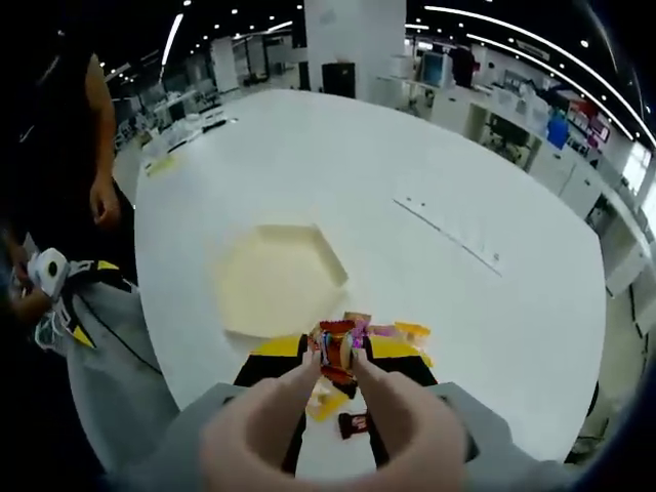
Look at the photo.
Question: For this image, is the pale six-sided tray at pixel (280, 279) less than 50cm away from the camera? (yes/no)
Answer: Yes.

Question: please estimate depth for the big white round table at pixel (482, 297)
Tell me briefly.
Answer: Measured from the camera, the big white round table at pixel (482, 297) is 29.8cm away.

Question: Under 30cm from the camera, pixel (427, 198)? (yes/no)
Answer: No.

